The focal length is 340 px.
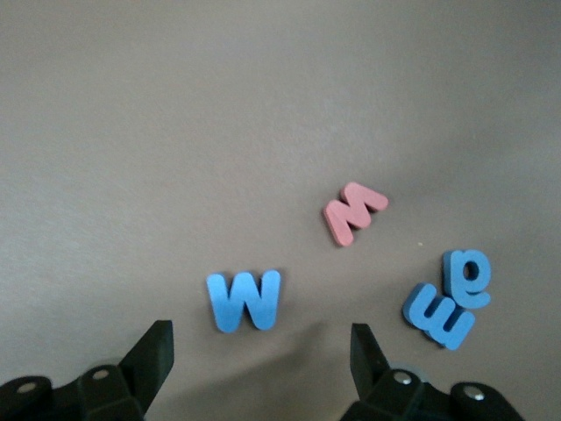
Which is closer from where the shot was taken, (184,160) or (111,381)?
(111,381)

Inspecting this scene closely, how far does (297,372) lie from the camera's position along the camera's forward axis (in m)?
0.19

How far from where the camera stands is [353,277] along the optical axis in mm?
191

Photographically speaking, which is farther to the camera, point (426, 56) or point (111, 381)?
point (426, 56)

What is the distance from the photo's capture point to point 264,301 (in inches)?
7.11

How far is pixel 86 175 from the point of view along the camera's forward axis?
0.594ft

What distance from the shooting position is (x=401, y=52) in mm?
196

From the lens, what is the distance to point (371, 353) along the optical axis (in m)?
0.12

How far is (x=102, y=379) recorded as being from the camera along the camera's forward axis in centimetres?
10.5

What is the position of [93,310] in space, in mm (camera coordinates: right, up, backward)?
(-101, -52, -180)

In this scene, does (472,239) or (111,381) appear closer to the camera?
(111,381)

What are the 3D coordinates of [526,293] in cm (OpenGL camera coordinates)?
(14.4, -4.7, -19.9)

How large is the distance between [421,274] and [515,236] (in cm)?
6.2

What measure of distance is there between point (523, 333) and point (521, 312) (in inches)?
0.49

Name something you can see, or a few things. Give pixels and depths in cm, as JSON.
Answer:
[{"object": "red letter", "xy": [354, 212], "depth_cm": 18.4}]

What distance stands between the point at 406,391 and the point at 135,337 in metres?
0.14

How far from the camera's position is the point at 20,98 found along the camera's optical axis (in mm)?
179

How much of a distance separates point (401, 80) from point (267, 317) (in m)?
0.15
